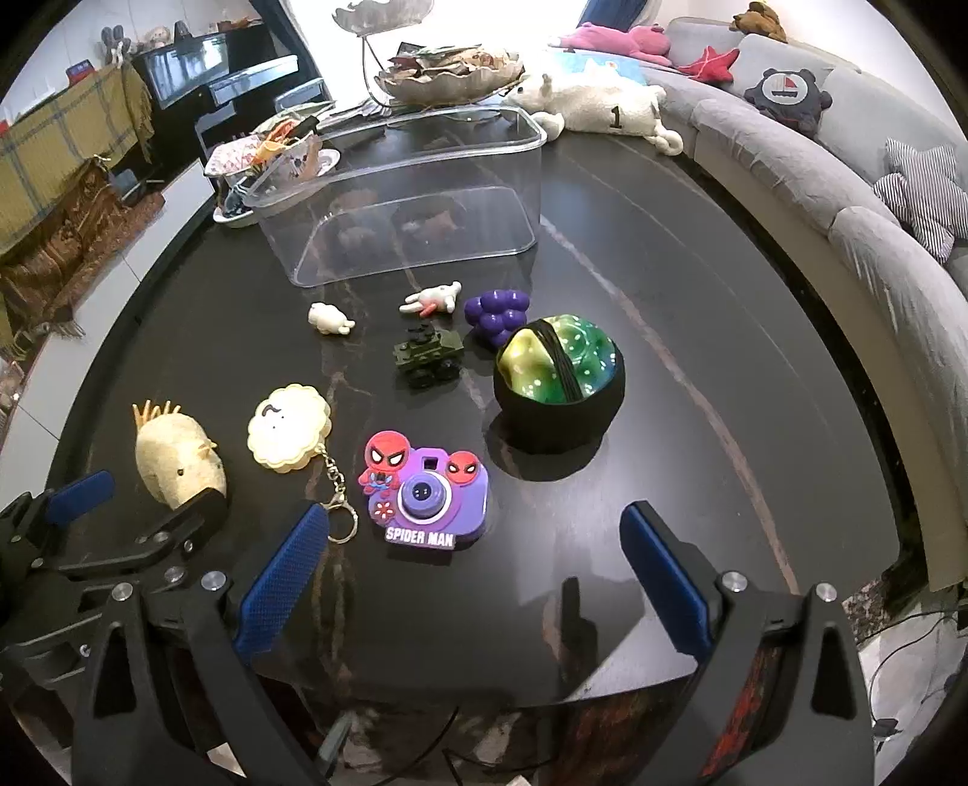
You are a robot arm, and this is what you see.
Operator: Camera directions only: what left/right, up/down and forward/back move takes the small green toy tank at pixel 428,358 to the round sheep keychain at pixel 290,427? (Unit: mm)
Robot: left 82mm, then down 39mm, then back 8mm
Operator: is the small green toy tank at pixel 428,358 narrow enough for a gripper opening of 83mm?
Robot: yes
